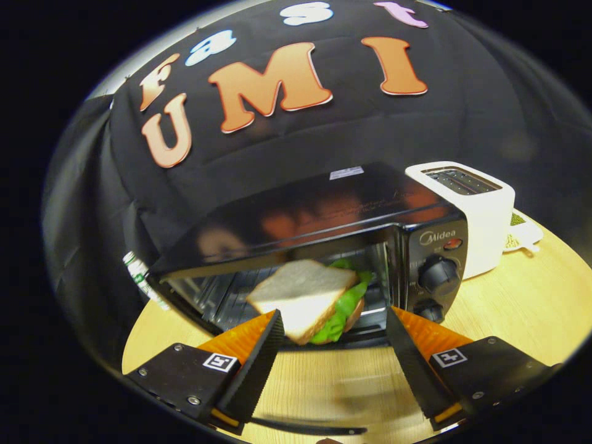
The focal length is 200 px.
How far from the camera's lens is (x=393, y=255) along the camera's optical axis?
12.3 centimetres

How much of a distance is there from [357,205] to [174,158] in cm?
73.7

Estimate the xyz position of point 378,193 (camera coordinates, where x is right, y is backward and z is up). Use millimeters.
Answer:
(68, -158, 28)

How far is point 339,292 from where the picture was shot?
17.2cm

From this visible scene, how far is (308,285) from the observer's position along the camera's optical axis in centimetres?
19.4

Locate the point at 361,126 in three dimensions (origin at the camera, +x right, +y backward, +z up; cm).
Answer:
(16.8, -48.3, 31.1)

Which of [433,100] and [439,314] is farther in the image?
[433,100]

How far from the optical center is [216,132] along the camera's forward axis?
0.552 metres

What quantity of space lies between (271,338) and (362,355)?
0.154 meters

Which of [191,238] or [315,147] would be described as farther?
[315,147]

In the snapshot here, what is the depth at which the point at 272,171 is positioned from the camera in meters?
0.594

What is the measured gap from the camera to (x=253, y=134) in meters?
0.543

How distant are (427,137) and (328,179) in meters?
0.456

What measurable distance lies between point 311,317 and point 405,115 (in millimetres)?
604

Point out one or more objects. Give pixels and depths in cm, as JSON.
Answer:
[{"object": "oven", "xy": [325, 216], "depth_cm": 14.7}, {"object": "knobs", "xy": [439, 274], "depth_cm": 10.9}, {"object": "white toaster", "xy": [479, 209], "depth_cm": 16.1}, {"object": "sandwich", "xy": [303, 296], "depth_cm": 18.2}]

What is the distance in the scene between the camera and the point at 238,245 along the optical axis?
0.150 metres

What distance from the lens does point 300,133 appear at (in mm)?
523

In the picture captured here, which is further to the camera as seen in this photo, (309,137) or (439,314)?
(309,137)
